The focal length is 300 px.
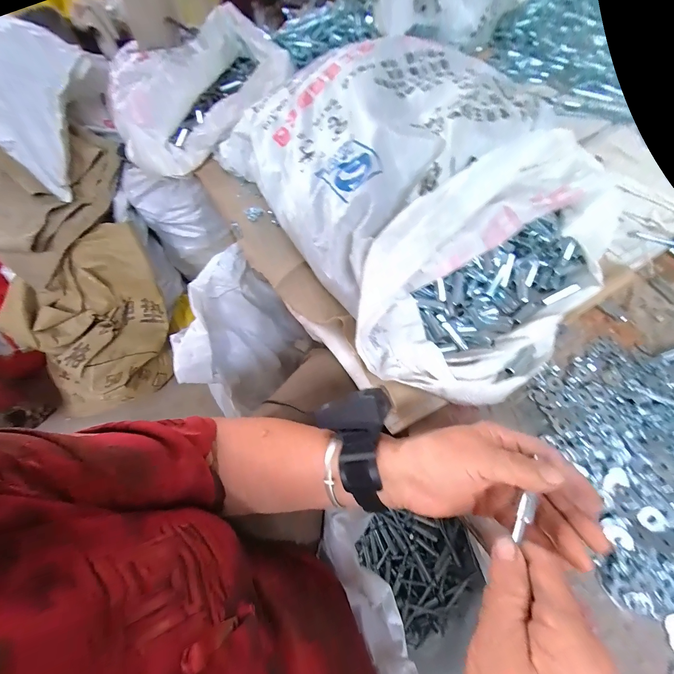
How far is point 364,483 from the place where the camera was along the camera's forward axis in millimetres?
258

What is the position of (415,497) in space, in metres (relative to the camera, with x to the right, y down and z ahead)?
(0.064, 0.130, 0.246)

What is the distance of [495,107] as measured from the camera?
36.4 centimetres

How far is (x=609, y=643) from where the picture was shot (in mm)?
247

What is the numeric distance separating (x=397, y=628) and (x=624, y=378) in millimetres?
387

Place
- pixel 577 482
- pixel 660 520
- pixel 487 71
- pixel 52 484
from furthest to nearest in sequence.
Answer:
pixel 487 71 > pixel 660 520 > pixel 577 482 > pixel 52 484

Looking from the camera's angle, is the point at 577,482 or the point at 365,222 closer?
the point at 577,482

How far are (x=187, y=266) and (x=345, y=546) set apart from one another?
846 mm

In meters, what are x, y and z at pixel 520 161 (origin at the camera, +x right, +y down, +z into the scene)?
(0.208, -0.199, 0.345)

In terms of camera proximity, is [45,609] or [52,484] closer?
[45,609]

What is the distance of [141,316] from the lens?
0.808 metres

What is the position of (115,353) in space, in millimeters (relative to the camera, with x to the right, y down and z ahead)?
(-564, 42, 772)

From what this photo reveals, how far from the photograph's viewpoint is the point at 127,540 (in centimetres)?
19.2

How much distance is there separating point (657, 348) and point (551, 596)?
1.225 feet

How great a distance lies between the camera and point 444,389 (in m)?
0.313

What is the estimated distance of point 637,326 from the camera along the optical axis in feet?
1.318

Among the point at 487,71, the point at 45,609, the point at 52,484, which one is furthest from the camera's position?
the point at 487,71

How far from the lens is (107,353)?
762 millimetres

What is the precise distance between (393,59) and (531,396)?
49.2 centimetres

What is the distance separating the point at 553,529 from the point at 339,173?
39.7cm

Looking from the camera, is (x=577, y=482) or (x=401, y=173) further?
(x=401, y=173)

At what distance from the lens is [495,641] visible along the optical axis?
0.582ft

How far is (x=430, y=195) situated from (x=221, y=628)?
0.394 meters
